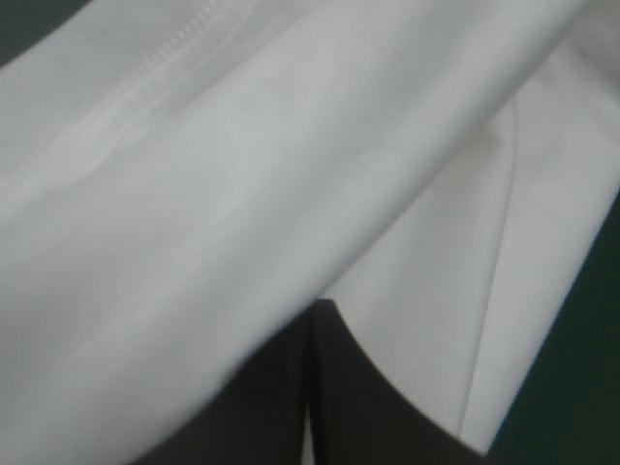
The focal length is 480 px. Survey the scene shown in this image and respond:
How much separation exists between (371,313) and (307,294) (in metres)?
0.027

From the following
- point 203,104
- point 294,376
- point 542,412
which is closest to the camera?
point 294,376

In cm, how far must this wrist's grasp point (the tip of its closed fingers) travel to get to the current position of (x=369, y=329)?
2.3

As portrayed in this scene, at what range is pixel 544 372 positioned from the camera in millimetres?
167

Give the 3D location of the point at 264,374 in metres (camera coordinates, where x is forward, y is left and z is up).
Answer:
(0.082, 0.007, -0.028)

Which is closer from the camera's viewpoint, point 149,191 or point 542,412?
point 149,191

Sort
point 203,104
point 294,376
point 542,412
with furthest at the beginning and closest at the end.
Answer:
point 542,412 > point 203,104 > point 294,376

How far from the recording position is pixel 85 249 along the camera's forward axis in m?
0.103

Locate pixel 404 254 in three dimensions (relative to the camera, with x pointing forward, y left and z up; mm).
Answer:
(146, -30, -14)

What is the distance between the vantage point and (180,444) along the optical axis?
62mm

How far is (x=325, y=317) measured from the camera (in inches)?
4.12

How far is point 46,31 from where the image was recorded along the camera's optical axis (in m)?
0.107

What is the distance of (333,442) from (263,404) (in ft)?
0.047

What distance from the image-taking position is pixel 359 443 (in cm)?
6.2

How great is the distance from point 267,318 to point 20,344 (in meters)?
0.050

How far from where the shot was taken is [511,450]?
15.6 cm

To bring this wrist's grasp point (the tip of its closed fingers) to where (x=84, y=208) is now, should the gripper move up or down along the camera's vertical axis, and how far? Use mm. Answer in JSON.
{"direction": "up", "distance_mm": 32}

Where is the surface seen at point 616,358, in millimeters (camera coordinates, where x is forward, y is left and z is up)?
(180, -115, -56)

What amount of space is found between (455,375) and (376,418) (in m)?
0.087

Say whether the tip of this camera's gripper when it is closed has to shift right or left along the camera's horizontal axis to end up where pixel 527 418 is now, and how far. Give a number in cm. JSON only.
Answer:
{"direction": "right", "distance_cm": 7.2}

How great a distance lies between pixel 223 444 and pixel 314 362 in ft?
0.114

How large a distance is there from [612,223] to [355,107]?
128 millimetres

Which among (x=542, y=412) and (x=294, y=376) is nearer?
(x=294, y=376)

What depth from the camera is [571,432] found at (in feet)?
0.552

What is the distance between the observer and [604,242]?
0.187 metres

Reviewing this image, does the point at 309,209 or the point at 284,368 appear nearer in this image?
the point at 284,368

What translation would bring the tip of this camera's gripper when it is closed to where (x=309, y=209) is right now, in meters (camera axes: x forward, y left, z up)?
(0.001, 0.001, 0.031)
